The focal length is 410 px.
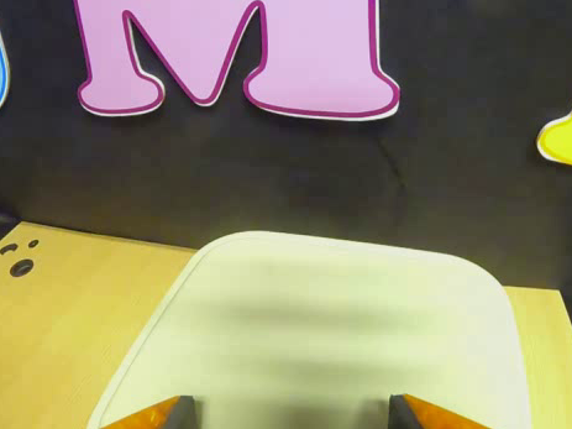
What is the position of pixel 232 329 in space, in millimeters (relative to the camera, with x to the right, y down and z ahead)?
(-28, 68, 202)

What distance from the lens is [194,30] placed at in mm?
320

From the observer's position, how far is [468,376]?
0.17 m

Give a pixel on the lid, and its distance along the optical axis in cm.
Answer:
(314, 349), 19.1 cm

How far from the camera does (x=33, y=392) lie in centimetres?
40.8

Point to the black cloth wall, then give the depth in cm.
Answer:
(487, 178), 38.2 cm

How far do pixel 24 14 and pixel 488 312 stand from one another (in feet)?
1.74

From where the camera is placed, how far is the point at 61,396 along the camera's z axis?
40.9 cm

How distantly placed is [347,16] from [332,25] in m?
0.01

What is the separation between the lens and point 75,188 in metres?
0.56

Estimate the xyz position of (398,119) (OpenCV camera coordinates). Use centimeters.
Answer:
(10.4, -10.2, 35.5)

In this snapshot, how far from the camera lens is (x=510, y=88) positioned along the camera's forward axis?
29.8cm

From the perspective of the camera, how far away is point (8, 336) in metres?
0.49

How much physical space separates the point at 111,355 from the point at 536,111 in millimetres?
596

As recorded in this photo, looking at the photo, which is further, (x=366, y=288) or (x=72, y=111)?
(x=72, y=111)

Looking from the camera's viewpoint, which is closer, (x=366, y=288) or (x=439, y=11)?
(x=366, y=288)

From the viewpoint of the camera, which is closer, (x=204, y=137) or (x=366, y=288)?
(x=366, y=288)

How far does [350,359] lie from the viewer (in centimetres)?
18.5

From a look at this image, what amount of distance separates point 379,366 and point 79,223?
648 mm
